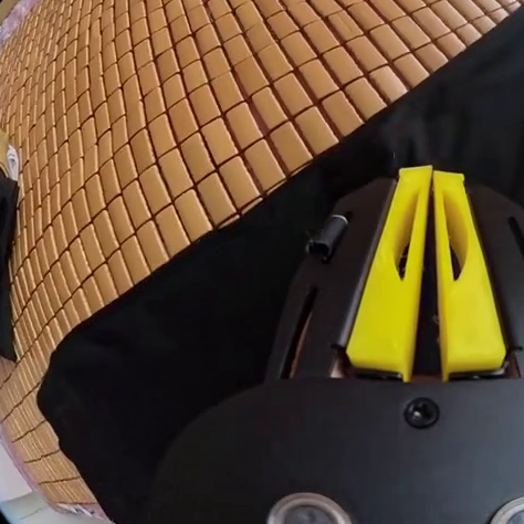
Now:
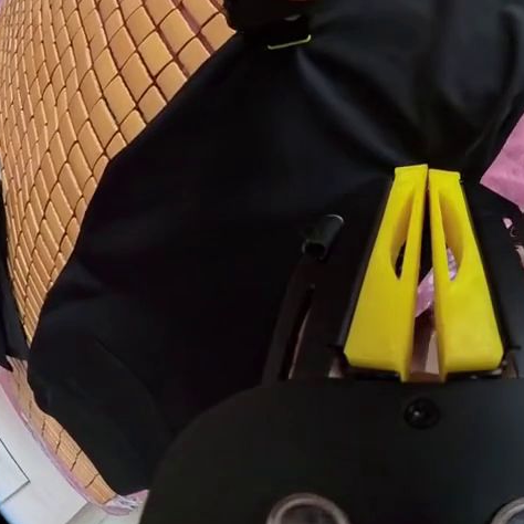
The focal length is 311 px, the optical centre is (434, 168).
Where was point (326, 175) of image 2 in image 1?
hidden
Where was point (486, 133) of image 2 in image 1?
hidden
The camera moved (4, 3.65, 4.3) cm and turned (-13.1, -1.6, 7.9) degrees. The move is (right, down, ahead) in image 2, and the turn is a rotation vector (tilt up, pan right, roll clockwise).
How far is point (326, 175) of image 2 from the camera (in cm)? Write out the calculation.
Match in image 1: hidden, so can't triangulate
Depth ≈ 16.1 cm
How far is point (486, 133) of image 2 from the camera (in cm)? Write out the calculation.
Match in image 1: hidden, so can't triangulate
Depth ≈ 17.4 cm
